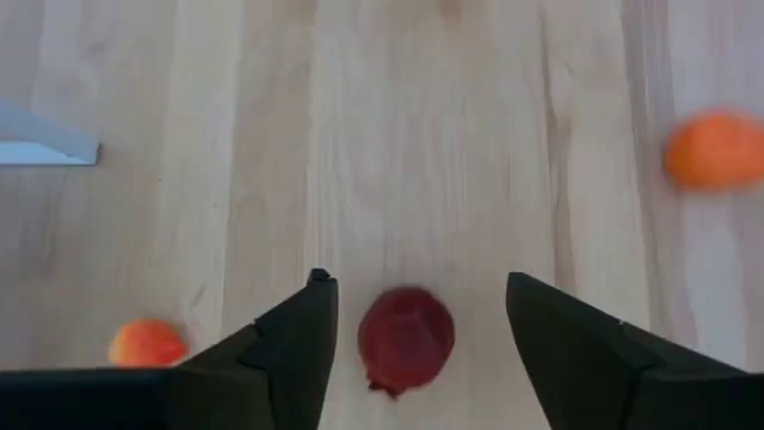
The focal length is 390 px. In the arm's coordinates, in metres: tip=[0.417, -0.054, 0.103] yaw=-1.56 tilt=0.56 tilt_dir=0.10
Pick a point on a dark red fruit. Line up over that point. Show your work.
Dark red fruit: at (407, 324)
Where the gripper would land: (415, 292)
Offset right in the picture ≈ -0.004 m
Offset up in the picture ≈ -0.014 m
Picture right, in the arm's axes = (cos(yaw), sin(yaw)) = (cos(-1.56), sin(-1.56)) = (0.011, -1.000)
Picture up, in the arm's axes = (-sin(yaw), cos(yaw)) = (1.000, 0.011)
Move = offset right * picture right + offset up * picture up = -0.004 * (0.011, -1.000) + (-0.014) * (1.000, 0.011) = (-0.014, 0.004) m
New position = tip + move = (0.417, -0.054) + (-0.014, 0.004) = (0.403, -0.050) m
Length of the move = sqrt((-0.014)^2 + 0.004^2) = 0.015 m
Already lined up (within 0.02 m)? 0.015 < 0.02, so yes
